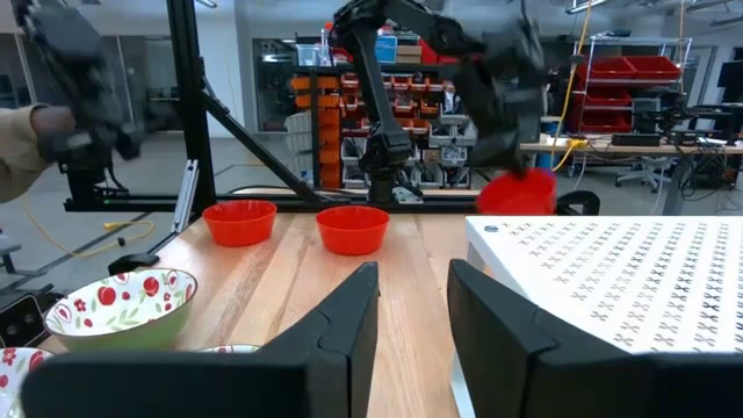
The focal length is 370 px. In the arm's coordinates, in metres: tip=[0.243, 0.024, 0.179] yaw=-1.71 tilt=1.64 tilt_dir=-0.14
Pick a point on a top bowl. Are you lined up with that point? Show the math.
Top bowl: at (122, 314)
Going straight down, the gripper lands: below the picture
Gap right in the picture ~ -0.279 m
Gap up in the picture ~ 0.247 m
Picture right, in the arm's axes = (cos(yaw), sin(yaw)) = (cos(-1.71), sin(-1.71)) = (-0.139, -0.990)
Picture up, in the arm's axes = (-sin(yaw), cos(yaw)) = (0.990, -0.139)
Move = gap right * picture right + gap up * picture up = -0.279 * (-0.139, -0.990) + 0.247 * (0.990, -0.139) = (0.283, 0.242) m
Target = tip + move = (0.243, 0.024) + (0.283, 0.242) = (0.526, 0.266) m
Distance to move = sqrt(0.283**2 + 0.242**2) = 0.372 m
Lined up (within 0.02 m)? 0.372 >= 0.02, so no
